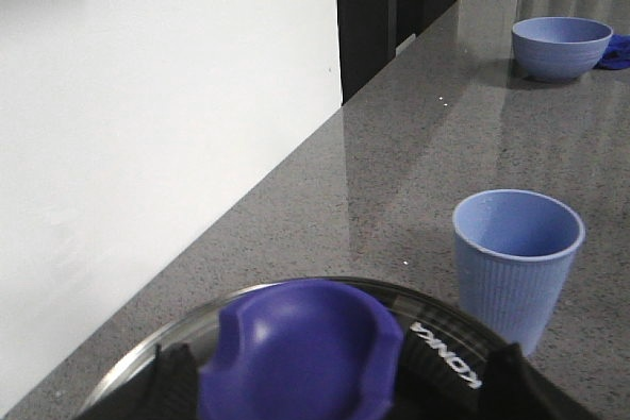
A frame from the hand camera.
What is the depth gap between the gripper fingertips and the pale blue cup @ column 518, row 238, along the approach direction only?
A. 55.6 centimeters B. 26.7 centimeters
B
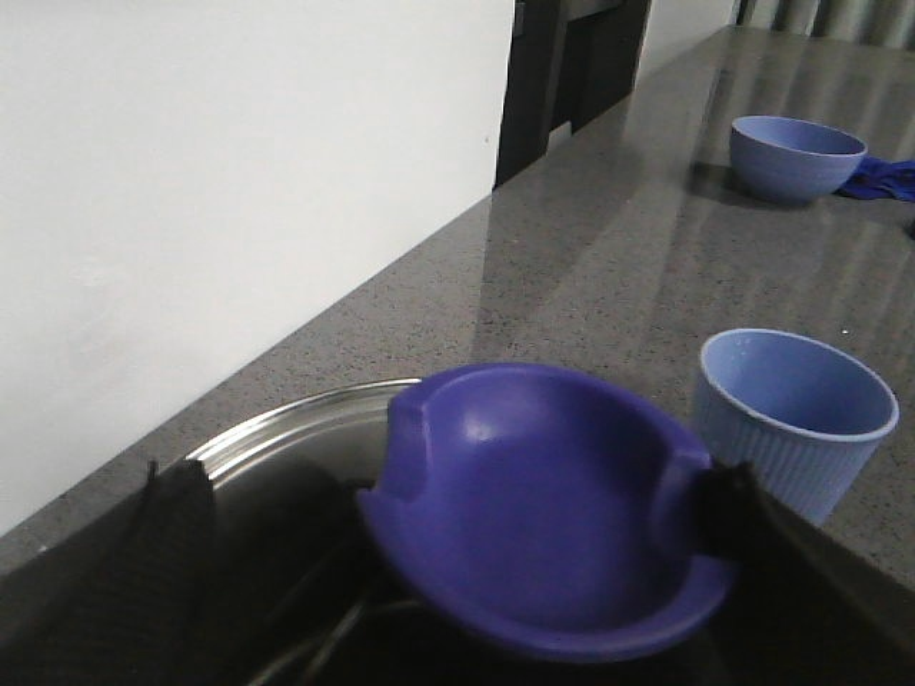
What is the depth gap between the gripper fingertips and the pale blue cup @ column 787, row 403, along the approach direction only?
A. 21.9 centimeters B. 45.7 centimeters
A
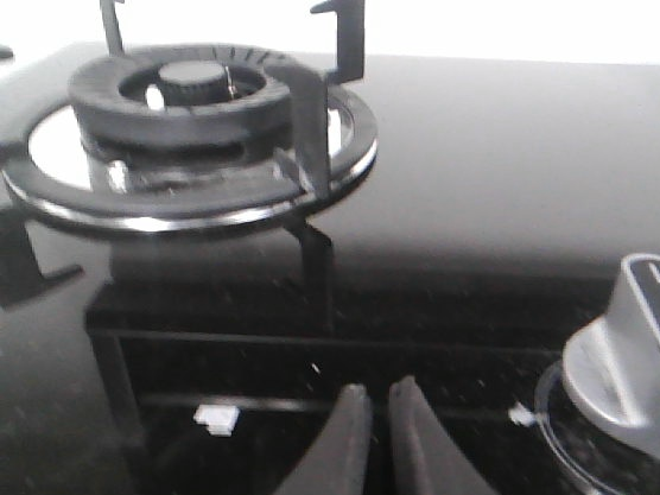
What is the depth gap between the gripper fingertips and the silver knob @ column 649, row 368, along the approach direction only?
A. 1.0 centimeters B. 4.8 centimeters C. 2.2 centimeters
C
